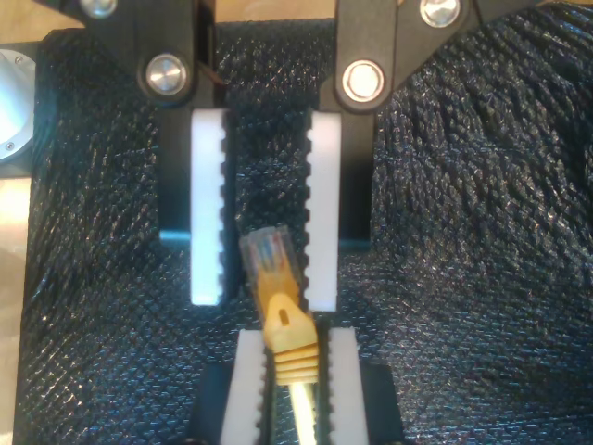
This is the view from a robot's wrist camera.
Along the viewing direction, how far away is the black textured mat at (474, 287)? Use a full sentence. In this image, the depth of the black textured mat at (474, 287) is roughly 17.5 in.
